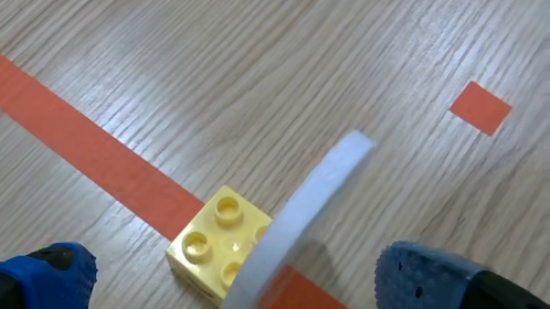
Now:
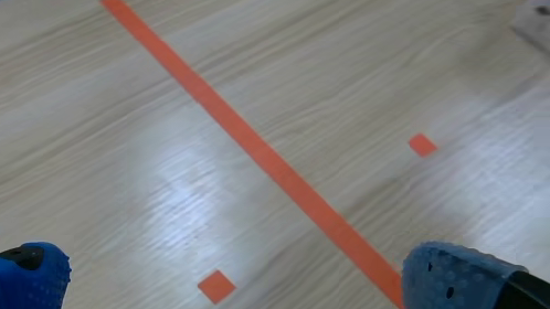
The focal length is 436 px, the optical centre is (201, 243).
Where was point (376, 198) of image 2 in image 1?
hidden
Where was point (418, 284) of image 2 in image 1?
on the gripper
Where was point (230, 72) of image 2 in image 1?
[67, 47]
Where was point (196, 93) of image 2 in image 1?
[6, 112]
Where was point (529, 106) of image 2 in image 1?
out of view
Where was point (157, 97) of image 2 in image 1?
out of view
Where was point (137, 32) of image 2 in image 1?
out of view
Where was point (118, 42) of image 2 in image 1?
out of view
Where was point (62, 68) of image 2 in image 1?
out of view
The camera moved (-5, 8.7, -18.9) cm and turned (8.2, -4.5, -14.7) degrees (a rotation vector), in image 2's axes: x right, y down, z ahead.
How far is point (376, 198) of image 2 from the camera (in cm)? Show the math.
Match in image 1: hidden, so can't triangulate
Estimated depth: about 34.0 cm
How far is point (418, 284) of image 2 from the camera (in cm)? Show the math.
Match in image 1: it moves with the camera, so can't triangulate
Estimated depth: about 10.1 cm
